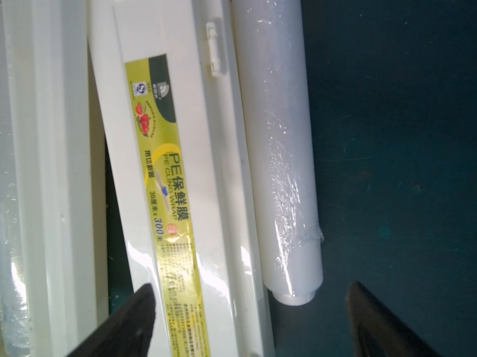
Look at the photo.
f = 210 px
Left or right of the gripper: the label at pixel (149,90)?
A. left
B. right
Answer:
A.
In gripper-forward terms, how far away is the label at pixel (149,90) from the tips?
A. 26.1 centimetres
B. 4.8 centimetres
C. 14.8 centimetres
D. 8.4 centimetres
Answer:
D.
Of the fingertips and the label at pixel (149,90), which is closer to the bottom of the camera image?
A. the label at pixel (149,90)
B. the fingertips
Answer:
B.
